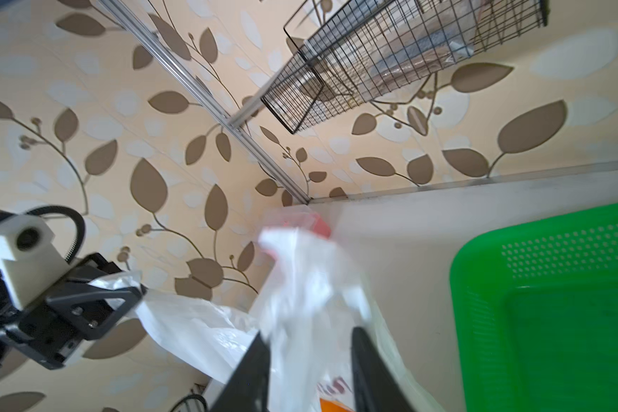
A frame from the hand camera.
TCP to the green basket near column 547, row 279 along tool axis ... 20.2 centimetres
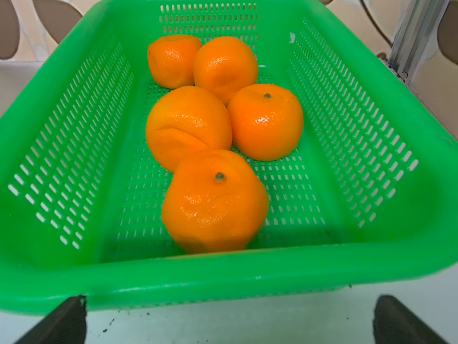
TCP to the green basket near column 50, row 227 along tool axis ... 7.9 centimetres
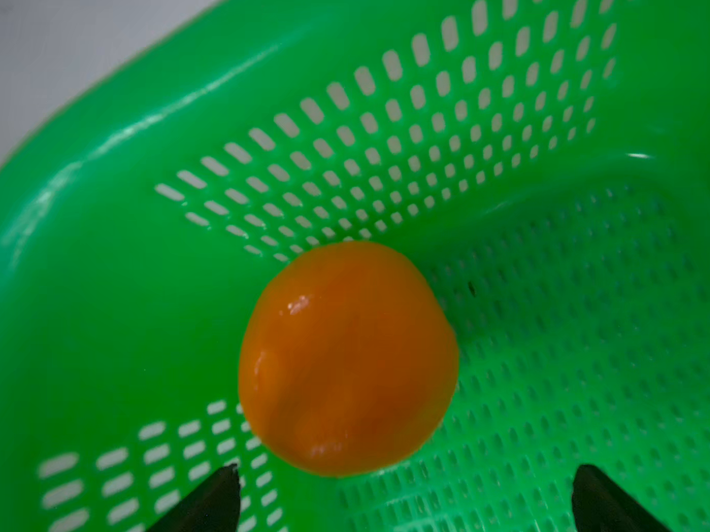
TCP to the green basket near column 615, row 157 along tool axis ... 8.6 centimetres
